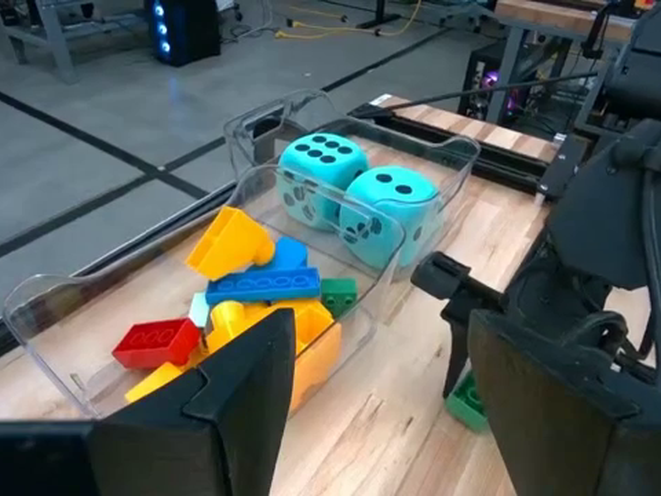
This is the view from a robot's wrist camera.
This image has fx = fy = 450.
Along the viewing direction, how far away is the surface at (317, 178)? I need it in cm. 48.1 centimetres.
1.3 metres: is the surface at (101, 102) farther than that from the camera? Yes.
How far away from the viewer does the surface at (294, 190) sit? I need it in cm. 51.3 centimetres.
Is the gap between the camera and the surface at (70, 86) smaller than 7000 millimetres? Yes.
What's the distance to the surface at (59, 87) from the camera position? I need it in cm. 309.2 centimetres.
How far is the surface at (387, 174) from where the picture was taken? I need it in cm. 47.4 centimetres.
